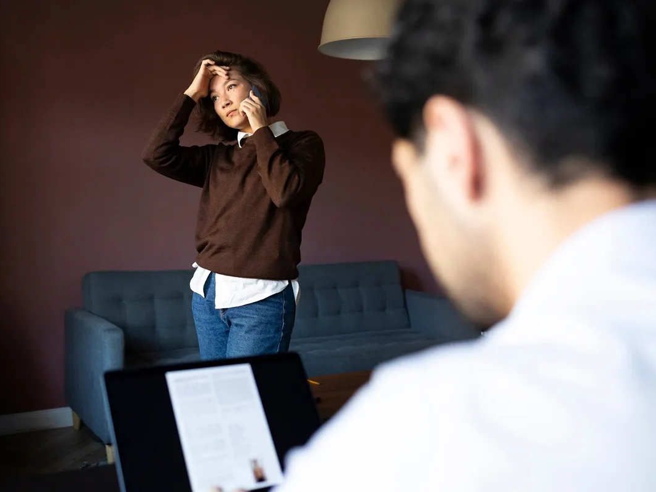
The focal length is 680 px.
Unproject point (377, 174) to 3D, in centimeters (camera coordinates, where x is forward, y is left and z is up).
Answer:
(440, -32, 46)

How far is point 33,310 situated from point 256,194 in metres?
2.19

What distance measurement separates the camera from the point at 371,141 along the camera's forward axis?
4.37 meters

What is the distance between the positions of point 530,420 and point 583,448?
0.09 feet

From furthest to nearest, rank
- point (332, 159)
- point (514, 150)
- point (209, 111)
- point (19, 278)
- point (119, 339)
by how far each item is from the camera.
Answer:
point (332, 159) > point (19, 278) > point (119, 339) > point (209, 111) > point (514, 150)

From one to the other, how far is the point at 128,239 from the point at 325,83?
5.02 feet

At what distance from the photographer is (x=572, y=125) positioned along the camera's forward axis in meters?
0.40

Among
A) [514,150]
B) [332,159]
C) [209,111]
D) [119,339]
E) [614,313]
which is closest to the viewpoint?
[614,313]

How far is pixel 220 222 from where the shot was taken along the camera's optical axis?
177 cm

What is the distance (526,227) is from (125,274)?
10.7ft

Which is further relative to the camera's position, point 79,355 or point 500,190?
point 79,355

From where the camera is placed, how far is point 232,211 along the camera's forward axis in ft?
5.80

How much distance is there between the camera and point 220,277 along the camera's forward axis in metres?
1.72

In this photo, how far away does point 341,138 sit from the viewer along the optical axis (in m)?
4.26

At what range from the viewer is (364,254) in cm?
437

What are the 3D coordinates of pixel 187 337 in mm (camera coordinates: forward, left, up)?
(3507, 723, -474)

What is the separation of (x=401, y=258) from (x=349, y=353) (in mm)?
1250

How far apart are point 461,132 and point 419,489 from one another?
213mm

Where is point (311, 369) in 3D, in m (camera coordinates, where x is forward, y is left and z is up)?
(3.29, 0.08, -0.60)

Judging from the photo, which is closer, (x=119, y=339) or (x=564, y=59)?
(x=564, y=59)

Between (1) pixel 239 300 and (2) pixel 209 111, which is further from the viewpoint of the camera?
(2) pixel 209 111

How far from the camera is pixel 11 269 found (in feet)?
11.1

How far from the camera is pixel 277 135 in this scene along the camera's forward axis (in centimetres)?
189
